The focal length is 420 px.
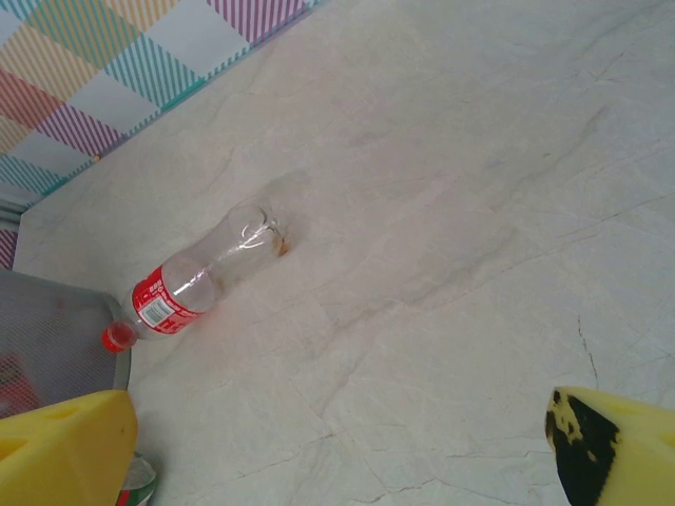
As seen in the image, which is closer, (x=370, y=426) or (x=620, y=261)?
(x=620, y=261)

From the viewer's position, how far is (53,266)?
636 millimetres

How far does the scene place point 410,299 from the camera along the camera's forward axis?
1.007 ft

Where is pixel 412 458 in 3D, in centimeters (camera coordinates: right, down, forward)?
(5.4, 13.8, 27.8)

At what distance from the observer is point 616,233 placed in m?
0.246

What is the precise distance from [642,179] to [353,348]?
22.0 centimetres

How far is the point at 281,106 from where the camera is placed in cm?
43.7

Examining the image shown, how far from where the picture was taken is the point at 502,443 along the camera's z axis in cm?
25.2

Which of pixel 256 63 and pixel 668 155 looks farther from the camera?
pixel 256 63

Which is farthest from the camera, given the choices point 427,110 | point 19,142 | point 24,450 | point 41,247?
point 41,247

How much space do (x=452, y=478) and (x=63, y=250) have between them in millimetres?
629

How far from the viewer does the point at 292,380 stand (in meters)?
0.346

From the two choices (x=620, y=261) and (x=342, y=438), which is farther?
(x=342, y=438)

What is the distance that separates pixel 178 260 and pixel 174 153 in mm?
208

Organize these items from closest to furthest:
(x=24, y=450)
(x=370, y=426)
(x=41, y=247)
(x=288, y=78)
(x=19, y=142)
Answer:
(x=24, y=450) < (x=370, y=426) < (x=288, y=78) < (x=19, y=142) < (x=41, y=247)

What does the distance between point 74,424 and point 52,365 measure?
0.407m

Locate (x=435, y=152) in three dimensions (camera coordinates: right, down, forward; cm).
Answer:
(8.1, -8.0, 32.6)

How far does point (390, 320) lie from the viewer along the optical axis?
0.311 m

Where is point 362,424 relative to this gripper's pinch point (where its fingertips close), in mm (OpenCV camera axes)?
(20, 90, 210)

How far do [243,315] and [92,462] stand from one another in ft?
1.044

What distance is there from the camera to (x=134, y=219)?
1.774ft

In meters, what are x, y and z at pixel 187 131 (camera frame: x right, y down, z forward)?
(-0.185, -0.157, 0.524)

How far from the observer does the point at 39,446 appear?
0.066m

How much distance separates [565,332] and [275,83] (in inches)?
14.61

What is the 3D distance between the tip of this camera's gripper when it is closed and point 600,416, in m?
0.051

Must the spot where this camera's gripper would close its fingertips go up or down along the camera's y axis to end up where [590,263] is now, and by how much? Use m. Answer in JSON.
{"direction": "up", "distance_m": 0.030}

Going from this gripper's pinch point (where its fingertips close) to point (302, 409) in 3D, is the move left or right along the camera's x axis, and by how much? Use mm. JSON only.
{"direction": "left", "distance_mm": 26}
